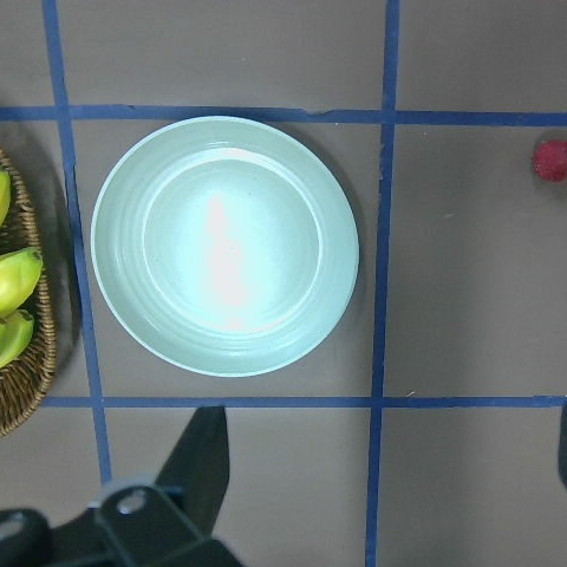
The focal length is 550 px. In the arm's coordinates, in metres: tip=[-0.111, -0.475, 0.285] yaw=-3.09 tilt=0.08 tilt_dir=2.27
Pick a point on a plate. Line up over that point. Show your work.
Plate: at (227, 248)
Spot straight below the gripper: (359, 239)
Gap right in the picture ≈ -0.101 m
Gap up in the picture ≈ -0.007 m
Picture right, in the arm's axes = (cos(yaw), sin(yaw)) = (cos(-3.09), sin(-3.09)) = (-0.999, -0.052)
Picture up, in the arm's axes = (-sin(yaw), cos(yaw)) = (0.052, -0.999)
Move = gap right * picture right + gap up * picture up = -0.101 * (-0.999, -0.052) + (-0.007) * (0.052, -0.999) = (0.101, 0.012) m
New position = tip + move = (-0.111, -0.475) + (0.101, 0.012) = (-0.010, -0.463) m
Distance to move = sqrt(0.101^2 + 0.012^2) = 0.102 m
Lined up before the move (within 0.02 m)? 0.102 >= 0.02, so no
